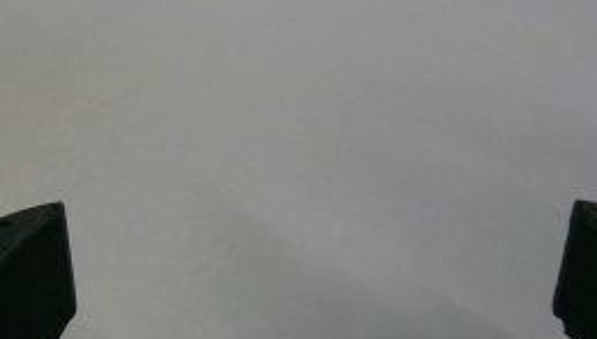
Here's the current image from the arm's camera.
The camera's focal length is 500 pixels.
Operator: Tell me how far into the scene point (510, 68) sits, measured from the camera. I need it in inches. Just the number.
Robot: 7.0
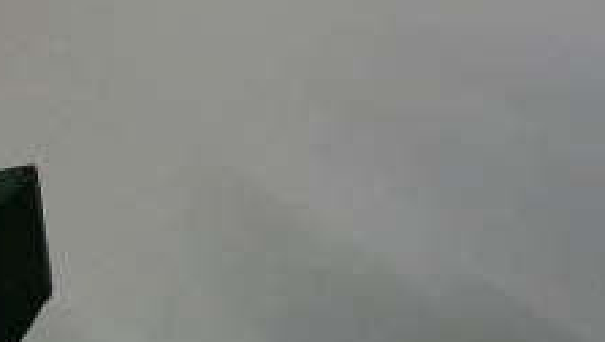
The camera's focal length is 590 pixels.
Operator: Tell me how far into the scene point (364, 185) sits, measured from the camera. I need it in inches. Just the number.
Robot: 5.9
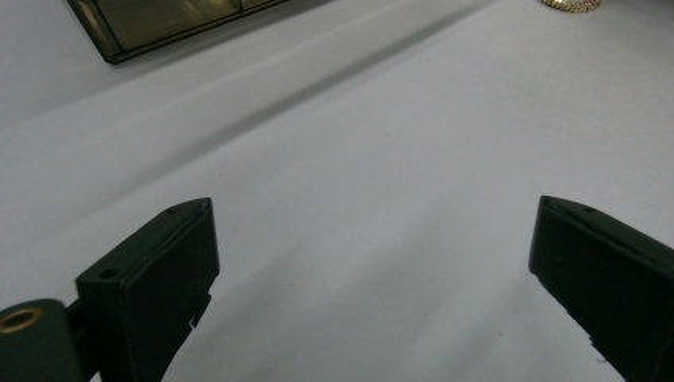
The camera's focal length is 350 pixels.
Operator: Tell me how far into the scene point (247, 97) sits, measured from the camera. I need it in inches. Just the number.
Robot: 6.9
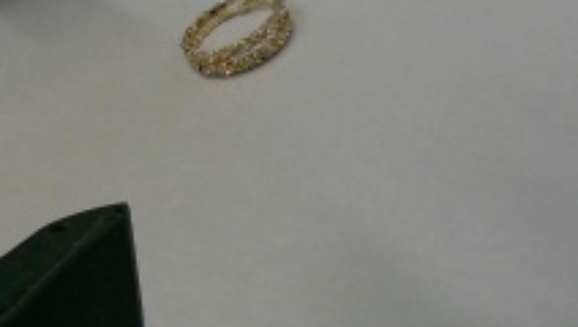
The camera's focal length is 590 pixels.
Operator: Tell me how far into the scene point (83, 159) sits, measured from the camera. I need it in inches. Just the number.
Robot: 8.6
